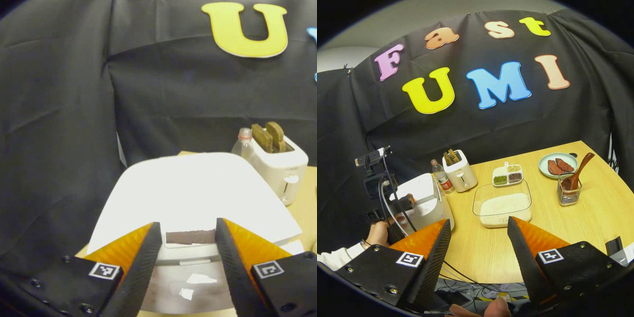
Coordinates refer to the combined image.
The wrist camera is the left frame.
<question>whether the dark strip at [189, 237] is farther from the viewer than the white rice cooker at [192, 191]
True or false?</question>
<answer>false</answer>
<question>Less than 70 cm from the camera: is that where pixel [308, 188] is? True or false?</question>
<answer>true</answer>
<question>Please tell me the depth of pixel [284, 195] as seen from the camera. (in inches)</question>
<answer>about 12.8 in</answer>
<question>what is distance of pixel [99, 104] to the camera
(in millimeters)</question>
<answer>about 741 mm</answer>
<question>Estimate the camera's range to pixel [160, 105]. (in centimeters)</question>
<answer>about 72.1 cm</answer>
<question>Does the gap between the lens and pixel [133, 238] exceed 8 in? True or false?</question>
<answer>false</answer>
